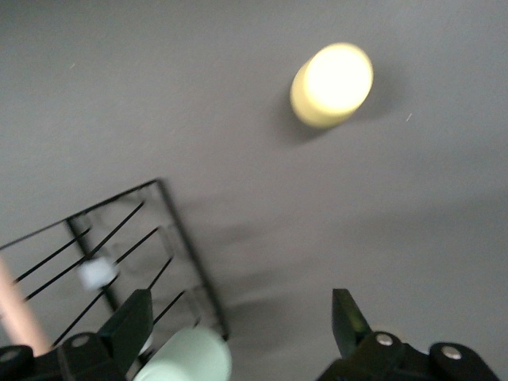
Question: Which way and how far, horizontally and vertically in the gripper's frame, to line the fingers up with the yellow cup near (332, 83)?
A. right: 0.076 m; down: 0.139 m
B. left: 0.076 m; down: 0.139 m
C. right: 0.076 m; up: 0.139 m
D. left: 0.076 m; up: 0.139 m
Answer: C. right: 0.076 m; up: 0.139 m

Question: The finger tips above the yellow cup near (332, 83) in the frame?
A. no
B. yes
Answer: A. no

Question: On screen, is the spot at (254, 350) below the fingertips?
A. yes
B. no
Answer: A. yes

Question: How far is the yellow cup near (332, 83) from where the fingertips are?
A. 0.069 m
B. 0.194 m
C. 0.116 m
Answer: B. 0.194 m

